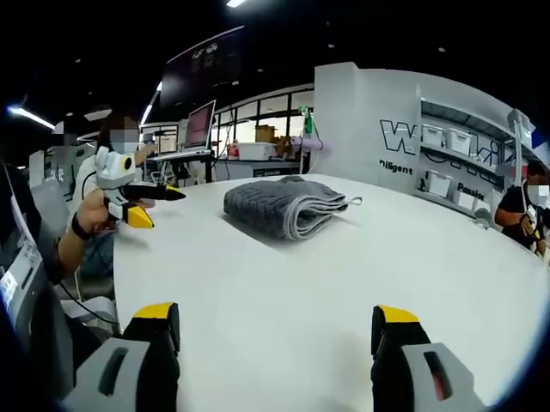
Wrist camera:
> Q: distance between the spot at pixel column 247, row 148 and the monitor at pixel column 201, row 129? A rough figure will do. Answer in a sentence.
It comes to 161 centimeters.
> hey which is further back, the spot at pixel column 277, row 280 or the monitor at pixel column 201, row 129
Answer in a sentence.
The more distant is the monitor at pixel column 201, row 129.
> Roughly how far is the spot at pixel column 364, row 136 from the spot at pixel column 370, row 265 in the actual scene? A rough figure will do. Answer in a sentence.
It's about 292 centimeters.
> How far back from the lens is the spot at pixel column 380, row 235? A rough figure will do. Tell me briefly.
About 31 centimeters from the camera.
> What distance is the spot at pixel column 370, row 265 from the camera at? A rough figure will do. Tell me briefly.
Approximately 22 centimeters.
